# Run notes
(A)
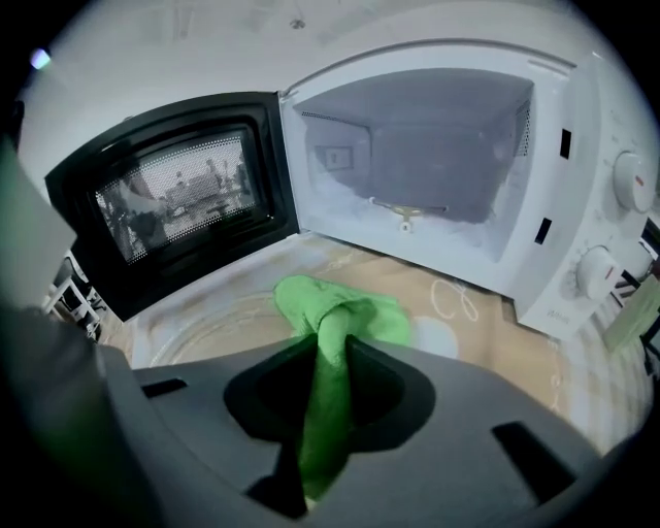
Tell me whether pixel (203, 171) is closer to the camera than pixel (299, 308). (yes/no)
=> No.
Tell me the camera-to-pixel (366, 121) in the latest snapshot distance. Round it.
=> It's about 28 cm away.
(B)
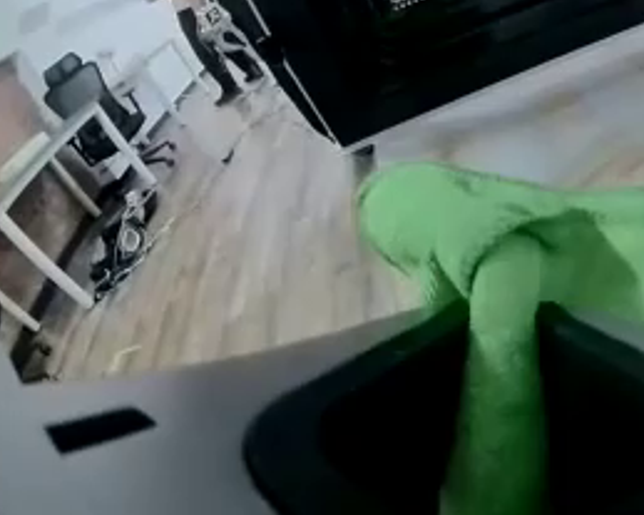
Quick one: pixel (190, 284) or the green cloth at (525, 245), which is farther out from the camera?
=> It would be pixel (190, 284).
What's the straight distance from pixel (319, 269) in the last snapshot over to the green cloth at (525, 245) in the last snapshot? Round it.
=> Close to 133 cm.
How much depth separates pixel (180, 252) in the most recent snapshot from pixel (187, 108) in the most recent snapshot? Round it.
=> It's 203 cm farther away.
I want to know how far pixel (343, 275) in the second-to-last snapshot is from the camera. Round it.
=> About 19 cm from the camera.
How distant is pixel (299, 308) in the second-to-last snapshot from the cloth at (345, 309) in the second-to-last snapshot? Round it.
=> It's about 4 cm.
